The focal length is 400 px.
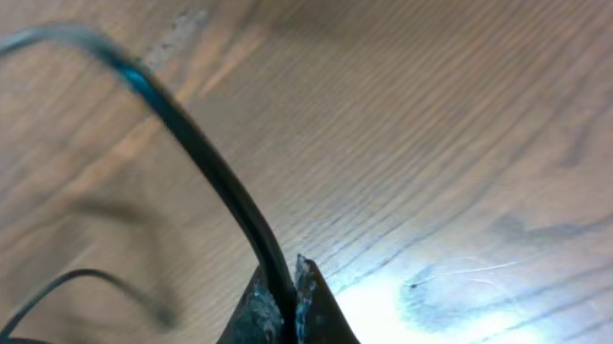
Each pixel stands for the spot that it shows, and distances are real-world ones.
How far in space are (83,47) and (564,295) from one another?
362 millimetres

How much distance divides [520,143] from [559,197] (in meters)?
0.038

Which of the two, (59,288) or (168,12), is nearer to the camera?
(168,12)

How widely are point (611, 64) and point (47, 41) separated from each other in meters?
0.376

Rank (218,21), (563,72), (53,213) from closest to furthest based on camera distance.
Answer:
(563,72)
(218,21)
(53,213)

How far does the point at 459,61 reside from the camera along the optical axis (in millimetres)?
245

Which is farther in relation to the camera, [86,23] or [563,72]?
[86,23]

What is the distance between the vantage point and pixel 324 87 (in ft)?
0.849

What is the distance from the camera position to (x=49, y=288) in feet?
0.999

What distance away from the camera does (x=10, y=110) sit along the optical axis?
297mm

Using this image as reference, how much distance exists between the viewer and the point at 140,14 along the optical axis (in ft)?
0.897

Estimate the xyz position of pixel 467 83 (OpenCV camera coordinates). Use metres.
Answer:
(0.097, -0.053, 0.246)

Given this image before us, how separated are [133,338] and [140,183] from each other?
0.394ft

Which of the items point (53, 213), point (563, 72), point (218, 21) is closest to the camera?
point (563, 72)

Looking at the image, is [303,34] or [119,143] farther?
[119,143]

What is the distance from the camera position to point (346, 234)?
0.265 m

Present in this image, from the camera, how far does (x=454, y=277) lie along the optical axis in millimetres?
257

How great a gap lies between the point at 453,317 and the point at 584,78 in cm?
16.1

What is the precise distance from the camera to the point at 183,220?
282 mm

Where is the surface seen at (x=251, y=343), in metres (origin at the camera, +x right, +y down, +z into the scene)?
(-0.009, 0.028, 0.064)

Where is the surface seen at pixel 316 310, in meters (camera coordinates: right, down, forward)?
(0.002, 0.026, 0.075)

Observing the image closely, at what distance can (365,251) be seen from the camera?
10.38 inches

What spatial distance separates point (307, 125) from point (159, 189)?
0.117 meters
